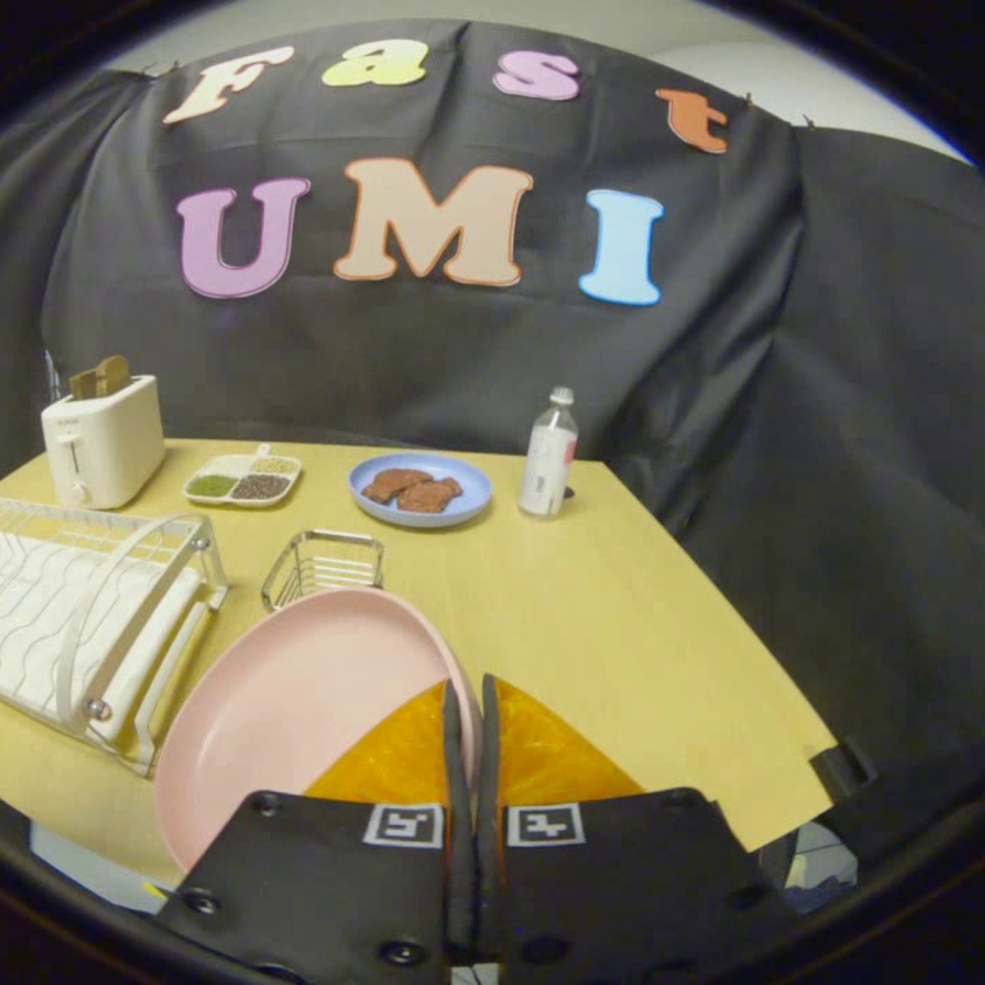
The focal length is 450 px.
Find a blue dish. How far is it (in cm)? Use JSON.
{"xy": [446, 467], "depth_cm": 69.1}
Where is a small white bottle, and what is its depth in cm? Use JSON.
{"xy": [556, 428], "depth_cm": 57.3}
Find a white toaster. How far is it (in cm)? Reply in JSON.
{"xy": [106, 428], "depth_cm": 42.5}
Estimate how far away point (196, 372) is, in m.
0.754
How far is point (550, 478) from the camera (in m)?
0.594
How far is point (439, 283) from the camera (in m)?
0.727
